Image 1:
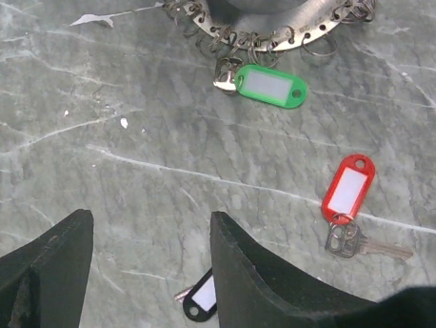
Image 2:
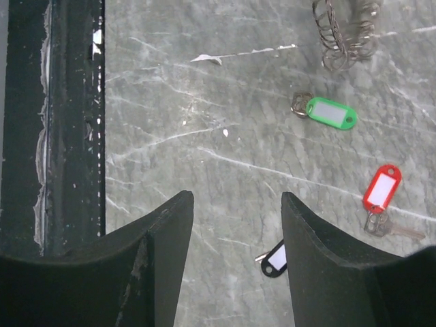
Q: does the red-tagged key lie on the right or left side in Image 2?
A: right
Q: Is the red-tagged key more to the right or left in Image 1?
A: right
